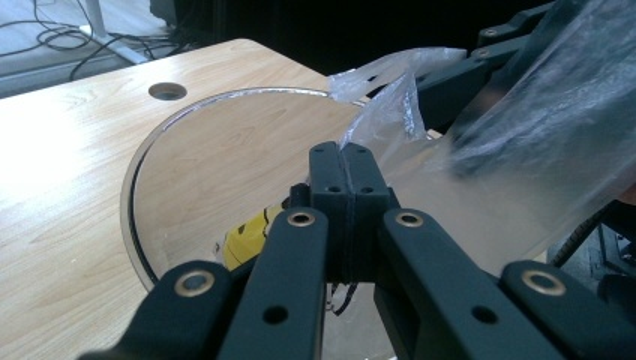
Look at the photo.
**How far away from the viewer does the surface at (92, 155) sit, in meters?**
Close to 0.335 meters.

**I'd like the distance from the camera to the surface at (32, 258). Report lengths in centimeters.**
About 24.7 centimeters from the camera.

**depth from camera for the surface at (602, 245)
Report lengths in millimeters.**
I'd say 1463 millimeters.

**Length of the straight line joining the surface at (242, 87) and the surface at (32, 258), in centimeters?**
Roughly 34.0 centimeters.

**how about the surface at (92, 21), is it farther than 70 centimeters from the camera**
Yes.

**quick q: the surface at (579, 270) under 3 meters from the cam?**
Yes.

